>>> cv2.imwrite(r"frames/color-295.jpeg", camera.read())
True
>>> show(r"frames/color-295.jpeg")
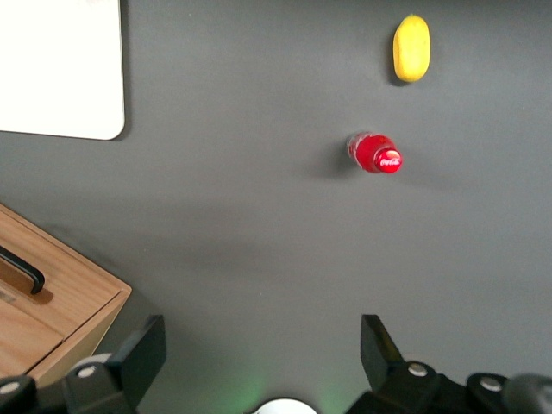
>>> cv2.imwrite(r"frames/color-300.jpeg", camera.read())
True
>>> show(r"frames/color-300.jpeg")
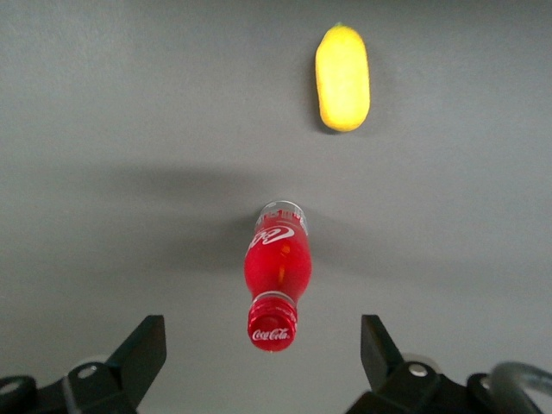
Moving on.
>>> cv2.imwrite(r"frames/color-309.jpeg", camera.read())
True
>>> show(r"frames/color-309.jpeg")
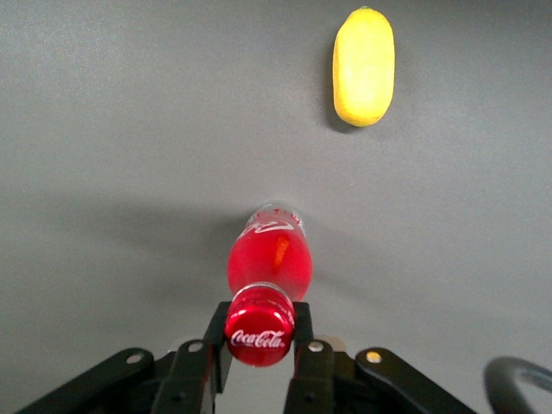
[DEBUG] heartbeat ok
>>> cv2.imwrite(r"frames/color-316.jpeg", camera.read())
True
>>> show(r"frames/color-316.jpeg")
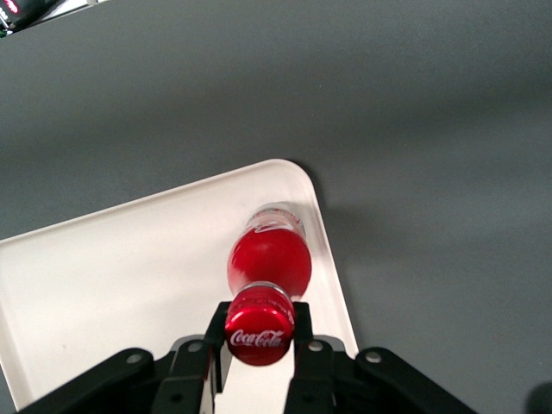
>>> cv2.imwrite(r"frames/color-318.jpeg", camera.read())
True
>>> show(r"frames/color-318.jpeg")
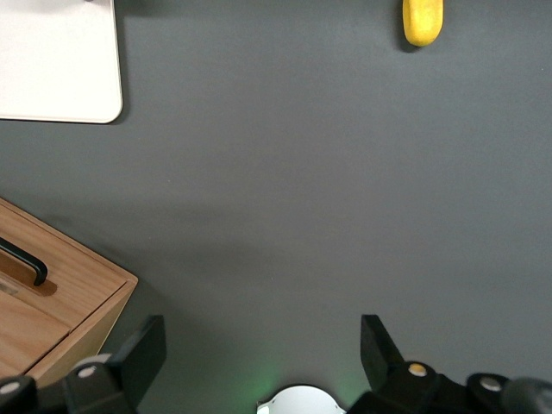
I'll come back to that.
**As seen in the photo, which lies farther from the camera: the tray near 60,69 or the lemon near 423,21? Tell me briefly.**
My answer is the tray.

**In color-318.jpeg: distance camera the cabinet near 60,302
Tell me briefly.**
467mm from the camera.

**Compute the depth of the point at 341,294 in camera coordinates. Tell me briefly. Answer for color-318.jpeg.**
598mm or so.

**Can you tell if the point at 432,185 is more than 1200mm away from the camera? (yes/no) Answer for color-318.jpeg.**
No

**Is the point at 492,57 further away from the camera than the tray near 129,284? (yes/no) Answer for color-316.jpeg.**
No

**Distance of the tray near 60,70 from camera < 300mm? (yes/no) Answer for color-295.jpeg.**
No

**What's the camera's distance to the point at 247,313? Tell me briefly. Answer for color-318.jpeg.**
618mm or so.

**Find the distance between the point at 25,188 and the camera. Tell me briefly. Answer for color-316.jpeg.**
335mm, roughly.

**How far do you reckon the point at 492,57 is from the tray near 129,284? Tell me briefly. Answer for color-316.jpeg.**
Straight line: 392mm.

